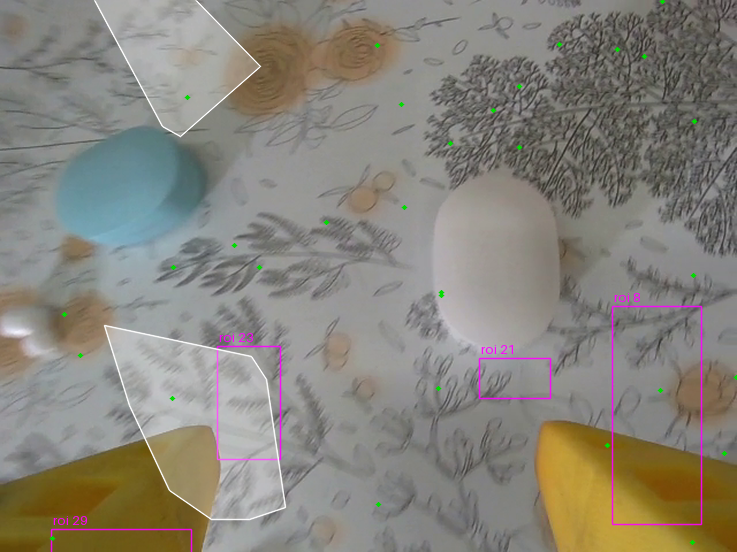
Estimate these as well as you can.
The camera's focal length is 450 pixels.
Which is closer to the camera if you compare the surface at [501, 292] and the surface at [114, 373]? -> the surface at [501, 292]
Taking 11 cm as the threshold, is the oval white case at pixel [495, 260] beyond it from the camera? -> yes
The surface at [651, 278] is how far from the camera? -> 15.9 cm
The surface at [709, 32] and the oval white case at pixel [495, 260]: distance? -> 12.6 cm
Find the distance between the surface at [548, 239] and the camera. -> 14.4 cm
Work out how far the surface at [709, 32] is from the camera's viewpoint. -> 16.8 cm
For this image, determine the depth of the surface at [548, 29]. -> 18.1 cm
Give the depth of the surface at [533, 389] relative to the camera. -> 16.1 cm
